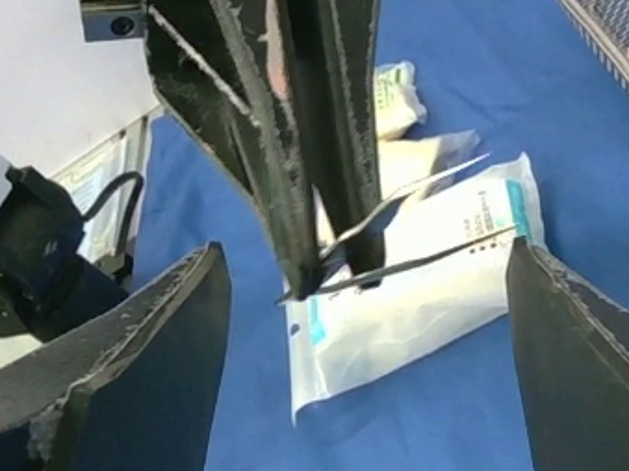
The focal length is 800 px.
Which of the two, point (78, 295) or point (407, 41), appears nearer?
point (78, 295)

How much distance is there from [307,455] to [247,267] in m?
0.169

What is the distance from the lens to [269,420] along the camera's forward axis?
461 millimetres

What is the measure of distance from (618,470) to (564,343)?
0.024 meters

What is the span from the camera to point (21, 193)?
0.523 m

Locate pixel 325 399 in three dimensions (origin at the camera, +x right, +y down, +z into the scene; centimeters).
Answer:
(0.7, 8.8, 44.5)

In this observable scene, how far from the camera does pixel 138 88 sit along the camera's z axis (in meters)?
0.837

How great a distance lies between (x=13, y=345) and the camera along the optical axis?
68.8 cm

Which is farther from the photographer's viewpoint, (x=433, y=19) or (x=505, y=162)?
(x=433, y=19)

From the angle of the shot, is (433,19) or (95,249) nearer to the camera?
(433,19)

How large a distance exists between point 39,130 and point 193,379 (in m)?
0.793

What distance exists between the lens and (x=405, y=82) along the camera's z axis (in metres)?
0.576

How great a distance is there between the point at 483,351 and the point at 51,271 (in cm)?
28.9

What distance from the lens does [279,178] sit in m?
0.165

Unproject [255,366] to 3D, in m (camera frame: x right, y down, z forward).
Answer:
(-0.035, 0.078, 0.498)

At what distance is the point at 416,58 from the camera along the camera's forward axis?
1.982 ft

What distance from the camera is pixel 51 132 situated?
0.860 meters

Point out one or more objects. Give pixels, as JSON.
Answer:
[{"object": "slim steel forceps", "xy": [427, 256]}]
